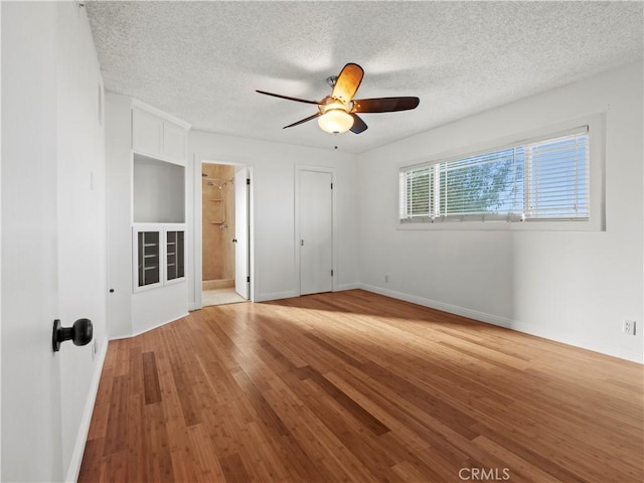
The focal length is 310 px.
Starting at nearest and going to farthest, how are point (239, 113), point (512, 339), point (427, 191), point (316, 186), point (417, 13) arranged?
point (417, 13)
point (512, 339)
point (239, 113)
point (427, 191)
point (316, 186)

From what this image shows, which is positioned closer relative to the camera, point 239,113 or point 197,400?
point 197,400

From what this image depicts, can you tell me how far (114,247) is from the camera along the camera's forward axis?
11.5 ft

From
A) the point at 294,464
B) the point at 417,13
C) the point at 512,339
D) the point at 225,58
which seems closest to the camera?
the point at 294,464

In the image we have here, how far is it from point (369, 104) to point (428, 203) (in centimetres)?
247

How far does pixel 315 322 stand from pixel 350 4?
330cm

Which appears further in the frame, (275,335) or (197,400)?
(275,335)

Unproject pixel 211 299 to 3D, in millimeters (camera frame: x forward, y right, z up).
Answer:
(5480, -1922, -1009)

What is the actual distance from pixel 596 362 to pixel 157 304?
15.2 feet

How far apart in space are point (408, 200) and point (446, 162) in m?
0.92

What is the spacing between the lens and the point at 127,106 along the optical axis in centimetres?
354

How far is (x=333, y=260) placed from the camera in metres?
6.07

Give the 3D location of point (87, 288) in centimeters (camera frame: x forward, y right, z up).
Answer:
(216, -161, -32)

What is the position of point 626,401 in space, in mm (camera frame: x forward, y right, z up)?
(2221, 2151, -1134)

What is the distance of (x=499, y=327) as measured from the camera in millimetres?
3838

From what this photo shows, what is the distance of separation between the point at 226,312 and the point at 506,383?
3.51m

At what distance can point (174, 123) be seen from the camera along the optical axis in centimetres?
419

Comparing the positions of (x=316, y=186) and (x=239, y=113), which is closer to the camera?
(x=239, y=113)

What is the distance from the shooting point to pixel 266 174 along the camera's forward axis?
5.31m

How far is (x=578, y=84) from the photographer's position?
319cm

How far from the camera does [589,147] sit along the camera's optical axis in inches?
123

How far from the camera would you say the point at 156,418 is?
2.03 m

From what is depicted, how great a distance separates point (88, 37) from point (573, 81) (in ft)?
14.3
